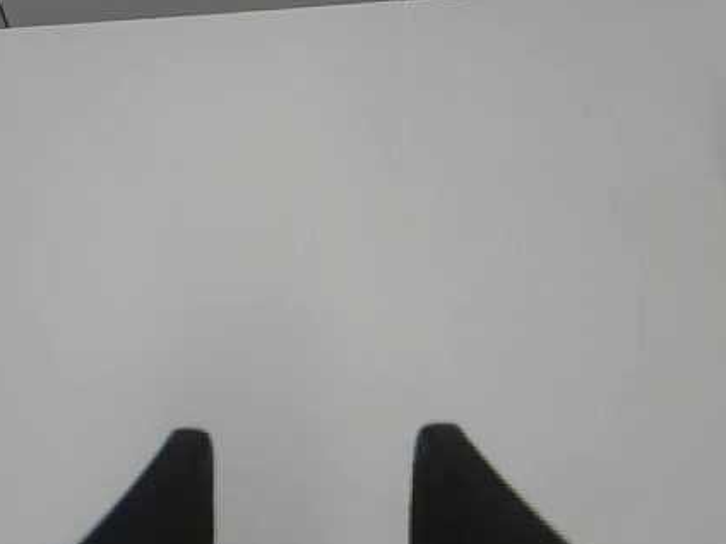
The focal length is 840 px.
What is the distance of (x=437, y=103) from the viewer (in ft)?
2.090

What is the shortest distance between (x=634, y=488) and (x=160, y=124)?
41.0 cm

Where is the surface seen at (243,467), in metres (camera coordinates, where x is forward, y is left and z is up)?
(0.419, 0.059, -0.097)

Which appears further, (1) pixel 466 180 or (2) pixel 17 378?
(1) pixel 466 180

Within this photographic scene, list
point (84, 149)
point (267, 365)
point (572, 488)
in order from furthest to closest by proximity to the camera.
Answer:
point (84, 149)
point (267, 365)
point (572, 488)

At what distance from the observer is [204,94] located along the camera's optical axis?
0.651 m

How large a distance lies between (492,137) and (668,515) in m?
0.294

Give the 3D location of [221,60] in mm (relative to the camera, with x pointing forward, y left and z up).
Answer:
(685, 117, 175)

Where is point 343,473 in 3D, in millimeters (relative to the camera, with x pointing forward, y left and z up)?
(417, 10, -98)

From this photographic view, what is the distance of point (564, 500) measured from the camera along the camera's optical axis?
0.408 m

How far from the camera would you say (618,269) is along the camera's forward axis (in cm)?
51.5

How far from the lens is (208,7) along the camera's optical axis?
800mm

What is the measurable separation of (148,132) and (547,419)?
35.6cm

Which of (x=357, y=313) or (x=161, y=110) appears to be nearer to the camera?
(x=357, y=313)

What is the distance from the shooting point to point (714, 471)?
420 mm

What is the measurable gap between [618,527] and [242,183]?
31.7 cm

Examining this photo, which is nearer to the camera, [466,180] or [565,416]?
[565,416]

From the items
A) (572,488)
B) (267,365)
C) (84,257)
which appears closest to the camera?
(572,488)

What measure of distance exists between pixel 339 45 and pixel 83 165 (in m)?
0.240

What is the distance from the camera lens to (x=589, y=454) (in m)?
0.426

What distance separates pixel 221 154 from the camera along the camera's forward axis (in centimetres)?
59.6

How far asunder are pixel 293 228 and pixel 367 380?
0.427 feet

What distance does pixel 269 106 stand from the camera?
2.094 feet
